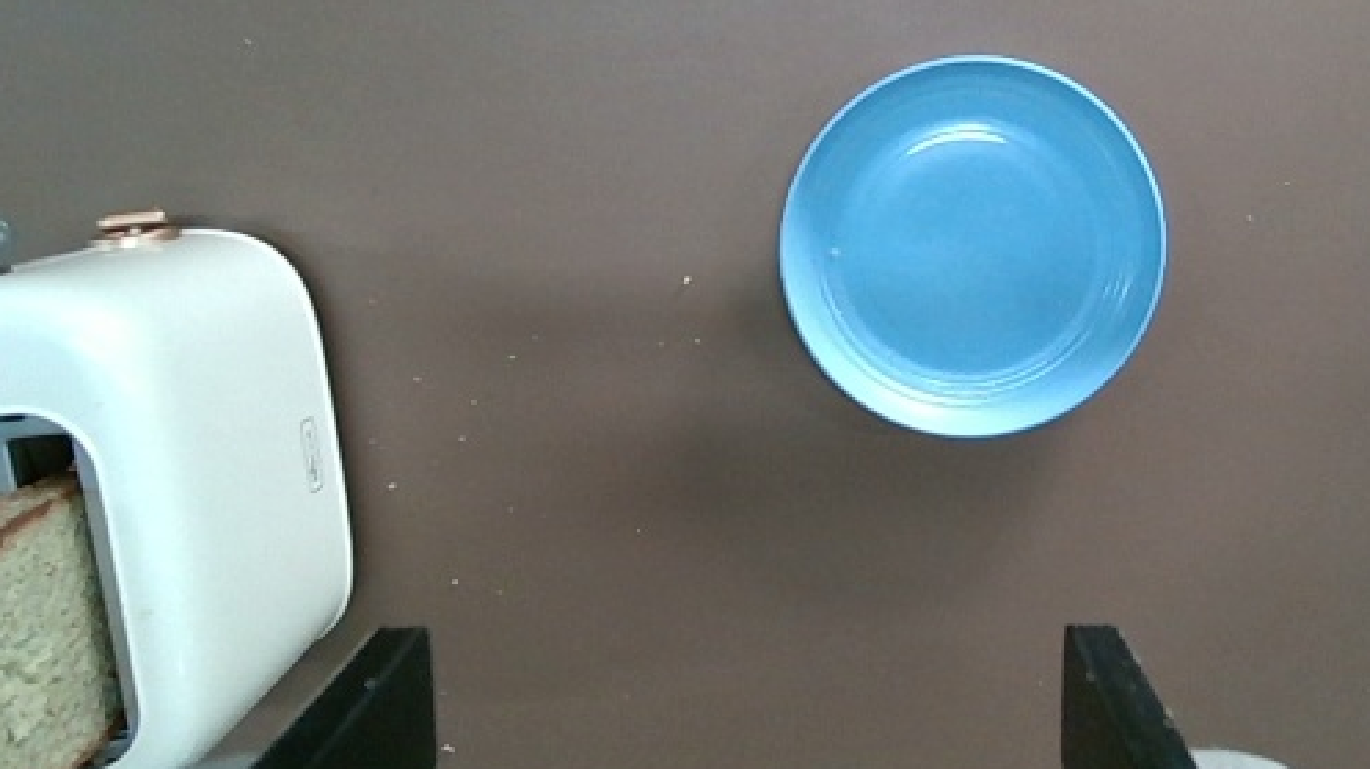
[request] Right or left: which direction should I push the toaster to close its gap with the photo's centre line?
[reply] Right
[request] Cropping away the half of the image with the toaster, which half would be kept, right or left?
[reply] Right
